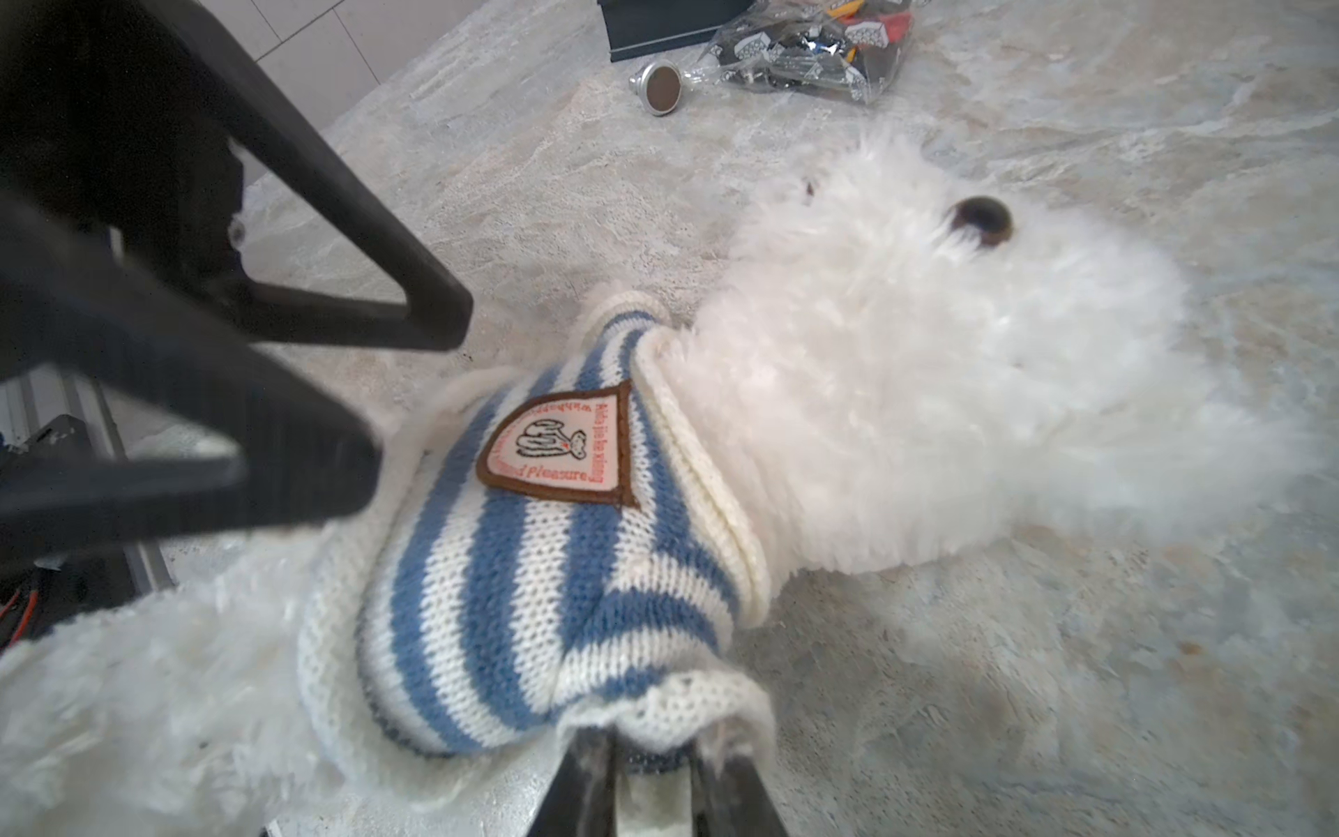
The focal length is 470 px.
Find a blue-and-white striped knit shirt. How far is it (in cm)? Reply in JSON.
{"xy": [532, 605], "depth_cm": 8.6}
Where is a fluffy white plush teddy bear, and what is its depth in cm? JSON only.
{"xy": [932, 379], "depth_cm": 11.1}
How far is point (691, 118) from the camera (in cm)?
32.4
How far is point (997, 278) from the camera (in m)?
0.109
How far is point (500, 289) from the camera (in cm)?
29.3
